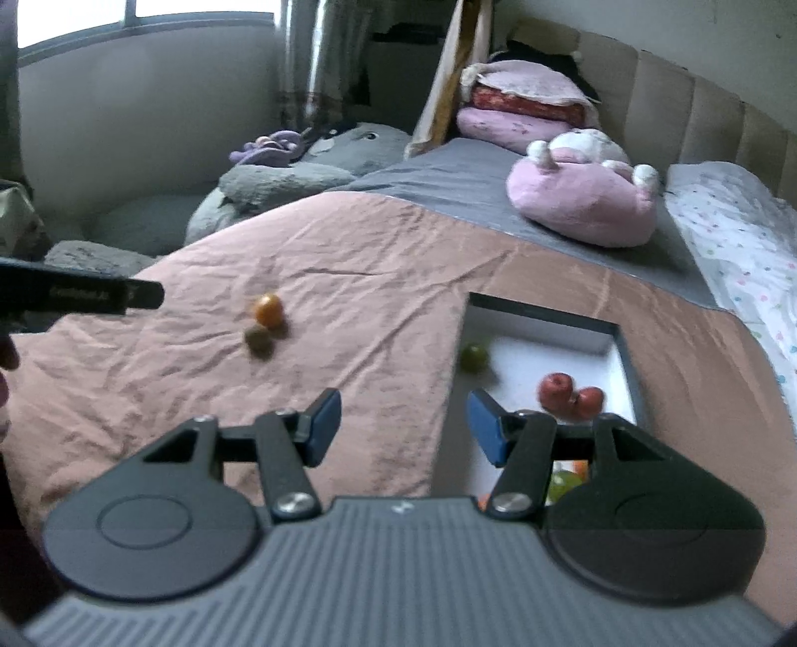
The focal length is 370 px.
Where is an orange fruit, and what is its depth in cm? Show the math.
Location: (267, 311)
Edges: (268, 293), (268, 328)
Size in the image = 328 - 293 = 35 px
Real size ~ 3.6 cm
Distance from the camera = focal length * real size / size in the image = 370 * 3.6 / 35 = 38.1 cm
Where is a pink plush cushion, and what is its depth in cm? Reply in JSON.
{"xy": [588, 203], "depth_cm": 56.2}
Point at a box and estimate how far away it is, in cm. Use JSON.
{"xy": [532, 342], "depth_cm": 38.6}
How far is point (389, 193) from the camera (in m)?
0.683
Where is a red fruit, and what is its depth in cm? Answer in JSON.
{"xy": [554, 391], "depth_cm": 30.0}
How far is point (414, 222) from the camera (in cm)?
58.3
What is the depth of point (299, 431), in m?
0.088
